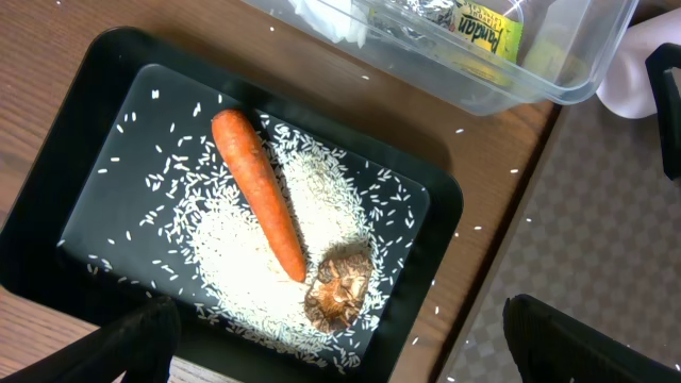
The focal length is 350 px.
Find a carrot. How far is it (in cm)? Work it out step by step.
Pixel: (235, 136)
Edges: (222, 112), (305, 278)
Apparent size = √((305 - 222)² + (278 - 112)²) = 186 px
Real size ≈ 13.3 cm
Depth = focal length × real size / apparent size = 350 × 13.3 / 186 = 25.0 cm
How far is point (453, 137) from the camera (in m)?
0.284
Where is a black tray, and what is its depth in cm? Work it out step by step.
Pixel: (44, 275)
Edges: (44, 146), (415, 317)
Apparent size = √((415 - 44)² + (317 - 146)²) = 409 px
Real size ≈ 27.7 cm
Depth = focal length × real size / apparent size = 350 × 27.7 / 409 = 23.7 cm
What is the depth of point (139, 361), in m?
0.079
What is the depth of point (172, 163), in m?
0.260
